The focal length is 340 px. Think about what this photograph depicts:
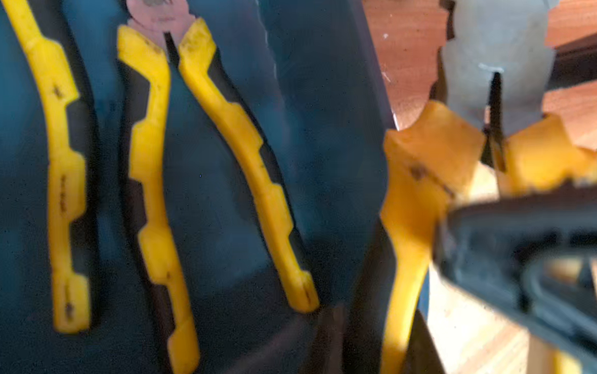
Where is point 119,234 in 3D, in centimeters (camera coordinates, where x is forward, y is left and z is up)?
(14.3, 6.2, -1.4)

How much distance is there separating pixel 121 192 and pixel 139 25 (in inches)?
2.32

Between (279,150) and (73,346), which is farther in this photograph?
(279,150)

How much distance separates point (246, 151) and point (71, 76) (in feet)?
0.205

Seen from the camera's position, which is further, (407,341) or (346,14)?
(346,14)

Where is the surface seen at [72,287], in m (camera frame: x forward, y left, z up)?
(0.130, 0.068, -0.027)

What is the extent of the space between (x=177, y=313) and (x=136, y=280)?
0.065 feet

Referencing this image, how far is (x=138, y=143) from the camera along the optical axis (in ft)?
0.450

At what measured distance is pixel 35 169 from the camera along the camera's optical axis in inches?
5.35

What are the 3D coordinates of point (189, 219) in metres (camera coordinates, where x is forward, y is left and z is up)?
(0.152, 0.041, -0.010)

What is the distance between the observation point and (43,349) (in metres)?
0.136

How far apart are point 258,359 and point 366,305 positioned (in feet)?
0.308

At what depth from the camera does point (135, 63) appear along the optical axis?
13.6 cm

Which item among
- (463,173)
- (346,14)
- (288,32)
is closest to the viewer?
(463,173)

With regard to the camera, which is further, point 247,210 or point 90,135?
point 247,210

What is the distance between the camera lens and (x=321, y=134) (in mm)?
152

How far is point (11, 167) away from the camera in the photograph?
134 mm

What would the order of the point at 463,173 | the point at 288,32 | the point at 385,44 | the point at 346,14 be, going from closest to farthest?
the point at 463,173 → the point at 346,14 → the point at 288,32 → the point at 385,44

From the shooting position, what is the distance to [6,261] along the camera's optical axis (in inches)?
5.23

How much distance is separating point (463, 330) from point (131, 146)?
0.193 metres

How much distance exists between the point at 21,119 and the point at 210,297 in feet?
0.286

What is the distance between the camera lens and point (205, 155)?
6.11 inches

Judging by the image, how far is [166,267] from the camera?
0.450 ft
